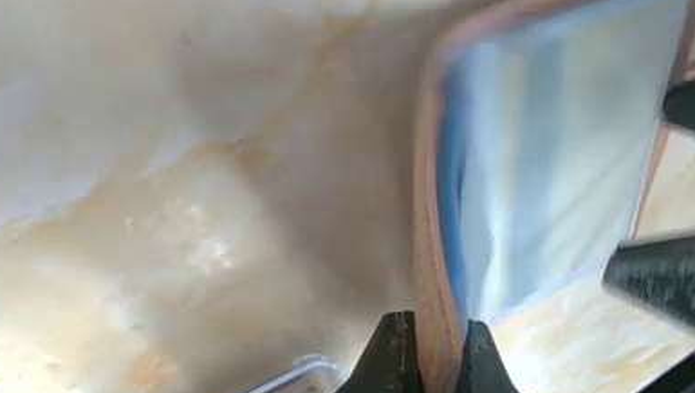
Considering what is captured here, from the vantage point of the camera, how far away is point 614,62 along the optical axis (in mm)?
188

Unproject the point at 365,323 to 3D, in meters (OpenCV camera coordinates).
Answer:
(0.005, 0.035, 0.215)

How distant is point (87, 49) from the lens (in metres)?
0.13

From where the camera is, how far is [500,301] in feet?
0.76

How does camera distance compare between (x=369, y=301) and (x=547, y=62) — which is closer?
(x=547, y=62)

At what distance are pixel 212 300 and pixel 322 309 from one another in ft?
0.11

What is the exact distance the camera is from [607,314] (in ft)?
0.94

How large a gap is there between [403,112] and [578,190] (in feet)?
0.23

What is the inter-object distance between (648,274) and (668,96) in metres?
0.06

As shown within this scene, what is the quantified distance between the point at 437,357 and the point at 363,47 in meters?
0.07

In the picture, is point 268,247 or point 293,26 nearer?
point 293,26

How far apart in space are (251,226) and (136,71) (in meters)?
0.05

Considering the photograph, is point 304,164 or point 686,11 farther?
point 686,11

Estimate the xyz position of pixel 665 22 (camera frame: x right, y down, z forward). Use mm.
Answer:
(79, -43, 189)

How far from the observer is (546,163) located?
0.20m

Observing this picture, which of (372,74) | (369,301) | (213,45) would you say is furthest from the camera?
(369,301)

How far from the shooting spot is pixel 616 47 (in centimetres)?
18.5

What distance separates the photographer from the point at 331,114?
0.16m

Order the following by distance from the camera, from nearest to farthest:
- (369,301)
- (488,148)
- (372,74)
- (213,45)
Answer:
(213,45)
(372,74)
(488,148)
(369,301)

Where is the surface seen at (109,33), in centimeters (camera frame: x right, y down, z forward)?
(-3.8, -2.6, 13.1)

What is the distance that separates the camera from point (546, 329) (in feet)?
0.88

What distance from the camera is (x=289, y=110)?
6.21 inches

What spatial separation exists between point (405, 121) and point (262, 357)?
2.89 inches
